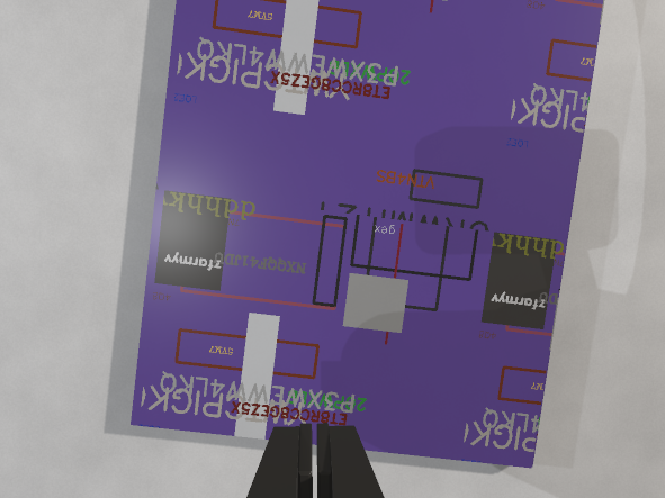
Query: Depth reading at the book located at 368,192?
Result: Approximately 22.5 centimeters.
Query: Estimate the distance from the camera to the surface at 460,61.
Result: Approximately 22.4 centimeters.
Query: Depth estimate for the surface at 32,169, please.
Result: Approximately 22.7 centimeters.
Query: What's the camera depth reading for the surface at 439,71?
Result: Approximately 22.4 centimeters.
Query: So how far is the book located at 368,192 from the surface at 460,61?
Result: Approximately 6.3 centimeters.
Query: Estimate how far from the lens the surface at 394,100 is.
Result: Approximately 22.4 centimeters.
